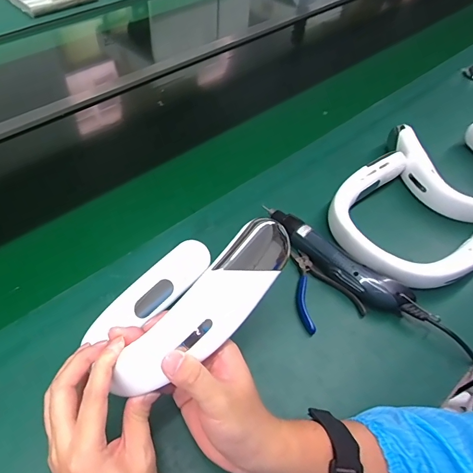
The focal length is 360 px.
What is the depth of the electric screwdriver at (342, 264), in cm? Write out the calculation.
Edge pixels: (263, 207), (438, 319)
True size parallel to the image plane: about 27.8 cm
Size in the image = sqrt((438 - 263)^2 + (319 - 207)^2) = 208 px
Distance from the camera = focal length * true size / size in the image = 360 * 27.8 / 208 = 48.1 cm
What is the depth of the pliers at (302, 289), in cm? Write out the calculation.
Edge pixels: (292, 249), (365, 315)
True size parallel to the image plane: about 12.9 cm
Size in the image = sqrt((365 - 292)^2 + (315 - 249)^2) = 98 px
Distance from the camera = focal length * true size / size in the image = 360 * 12.9 / 98 = 47.4 cm
